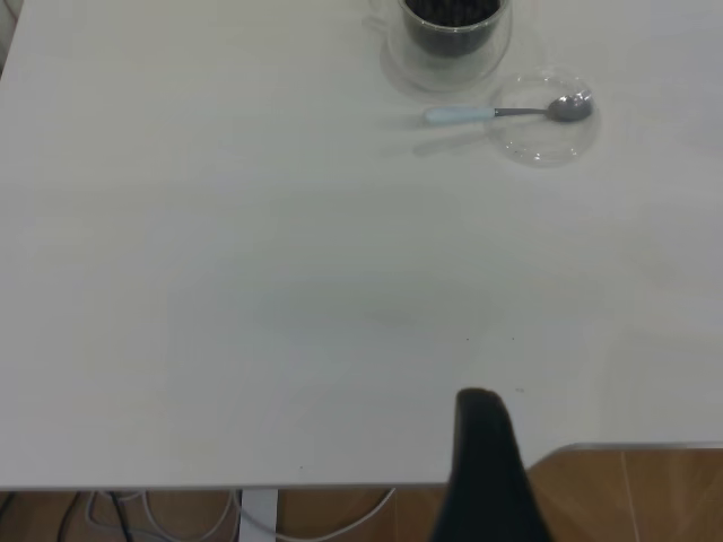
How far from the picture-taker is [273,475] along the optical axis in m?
0.443

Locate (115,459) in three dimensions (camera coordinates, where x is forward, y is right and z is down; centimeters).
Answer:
(44.8, -16.3, 11.6)

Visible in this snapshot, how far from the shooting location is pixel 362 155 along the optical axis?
548mm

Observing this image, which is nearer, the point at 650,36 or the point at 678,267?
the point at 678,267

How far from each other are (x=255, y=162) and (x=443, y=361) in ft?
0.711

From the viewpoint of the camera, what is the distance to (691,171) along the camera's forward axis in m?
0.536

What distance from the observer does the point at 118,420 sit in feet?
1.506

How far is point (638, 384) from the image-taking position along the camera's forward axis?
0.466 meters

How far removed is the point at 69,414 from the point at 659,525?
1074 mm

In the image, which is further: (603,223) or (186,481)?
(603,223)

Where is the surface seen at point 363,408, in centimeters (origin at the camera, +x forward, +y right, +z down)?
(46.1, -0.4, 8.6)

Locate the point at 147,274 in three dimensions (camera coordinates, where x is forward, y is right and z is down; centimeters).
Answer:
(50.4, -16.1, -0.3)

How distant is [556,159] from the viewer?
0.543 meters

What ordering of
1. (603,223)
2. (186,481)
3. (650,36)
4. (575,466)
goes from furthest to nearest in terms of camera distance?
(575,466) → (650,36) → (603,223) → (186,481)

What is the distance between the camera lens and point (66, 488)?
1.459 ft

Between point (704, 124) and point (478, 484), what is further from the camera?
point (704, 124)

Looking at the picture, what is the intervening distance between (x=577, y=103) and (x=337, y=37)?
8.26 inches

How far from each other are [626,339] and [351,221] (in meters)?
0.212

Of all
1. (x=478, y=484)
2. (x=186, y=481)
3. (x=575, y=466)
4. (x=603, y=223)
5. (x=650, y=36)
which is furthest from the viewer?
(x=575, y=466)

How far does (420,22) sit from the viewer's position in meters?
0.513

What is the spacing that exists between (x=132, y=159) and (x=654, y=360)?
1.358ft

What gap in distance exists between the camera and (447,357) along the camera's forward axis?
475mm

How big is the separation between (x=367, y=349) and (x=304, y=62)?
0.262m
